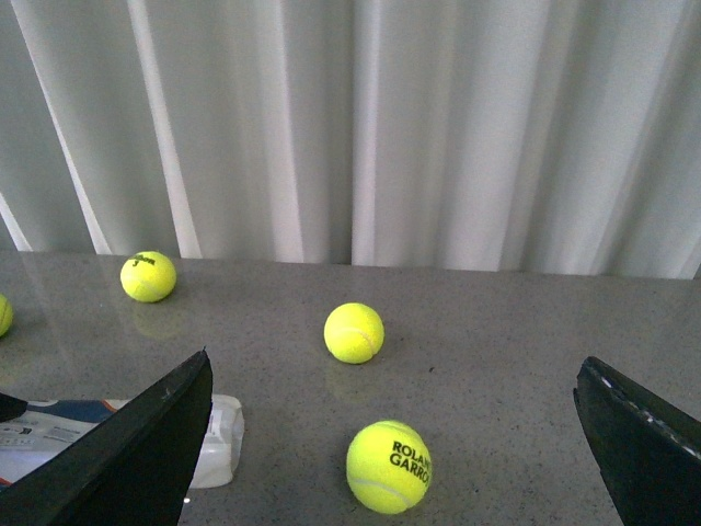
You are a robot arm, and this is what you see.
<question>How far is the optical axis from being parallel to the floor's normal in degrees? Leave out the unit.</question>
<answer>61</answer>
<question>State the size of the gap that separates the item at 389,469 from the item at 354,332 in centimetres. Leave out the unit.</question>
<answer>12.9</answer>
